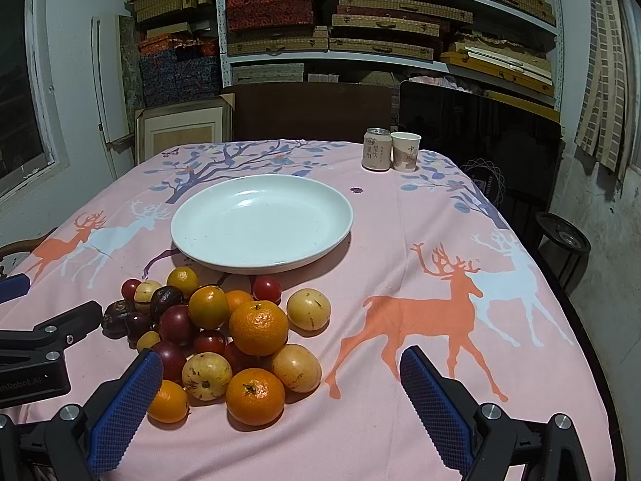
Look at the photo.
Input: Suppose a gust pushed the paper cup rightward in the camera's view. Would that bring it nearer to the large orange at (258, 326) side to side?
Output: no
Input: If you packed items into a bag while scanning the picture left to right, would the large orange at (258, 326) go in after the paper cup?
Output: no
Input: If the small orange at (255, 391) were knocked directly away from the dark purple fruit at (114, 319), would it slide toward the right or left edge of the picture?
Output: right
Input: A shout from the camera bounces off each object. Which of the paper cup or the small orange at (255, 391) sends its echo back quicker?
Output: the small orange
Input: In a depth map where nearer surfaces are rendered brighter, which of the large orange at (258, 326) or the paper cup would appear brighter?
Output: the large orange
